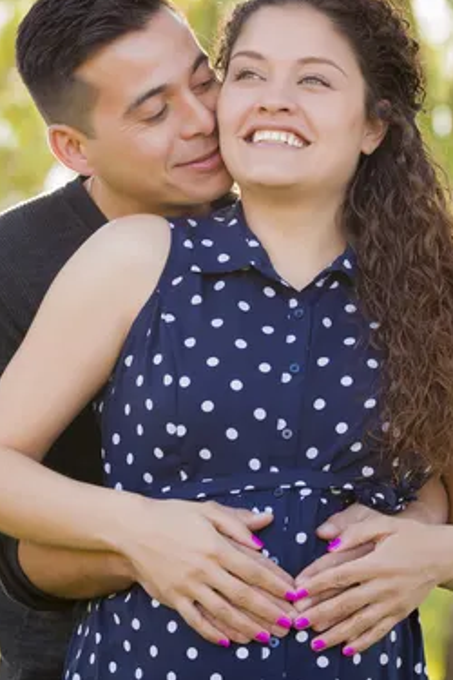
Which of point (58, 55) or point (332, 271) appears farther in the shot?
point (58, 55)

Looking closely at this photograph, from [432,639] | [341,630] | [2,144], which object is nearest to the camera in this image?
[341,630]

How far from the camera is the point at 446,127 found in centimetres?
875

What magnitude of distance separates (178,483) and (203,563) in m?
0.14

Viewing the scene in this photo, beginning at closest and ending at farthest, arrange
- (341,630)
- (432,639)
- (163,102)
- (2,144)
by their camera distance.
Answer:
(341,630) < (163,102) < (2,144) < (432,639)

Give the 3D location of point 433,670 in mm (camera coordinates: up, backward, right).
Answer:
(-3054, -14305, 1923)

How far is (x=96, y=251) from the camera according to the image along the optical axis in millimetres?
2131

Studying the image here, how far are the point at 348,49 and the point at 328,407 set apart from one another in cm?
55

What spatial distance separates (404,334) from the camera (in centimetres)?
217

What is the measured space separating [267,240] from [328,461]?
33 cm

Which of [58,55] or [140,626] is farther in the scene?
[58,55]

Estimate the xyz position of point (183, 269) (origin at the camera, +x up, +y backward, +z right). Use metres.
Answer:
(0.10, -2.15, -0.06)

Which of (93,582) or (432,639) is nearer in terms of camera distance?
(93,582)

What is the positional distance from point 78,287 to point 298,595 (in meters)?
0.51

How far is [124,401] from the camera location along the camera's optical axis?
2.11 metres

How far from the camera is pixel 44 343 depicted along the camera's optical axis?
211 cm

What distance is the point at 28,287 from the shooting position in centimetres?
254

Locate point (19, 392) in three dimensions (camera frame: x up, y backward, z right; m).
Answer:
(-0.07, -2.11, -0.28)

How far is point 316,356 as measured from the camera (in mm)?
2113

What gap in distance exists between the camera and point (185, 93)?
260 centimetres

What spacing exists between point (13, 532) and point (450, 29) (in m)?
7.32

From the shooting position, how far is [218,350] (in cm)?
209

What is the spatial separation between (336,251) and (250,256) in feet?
0.49
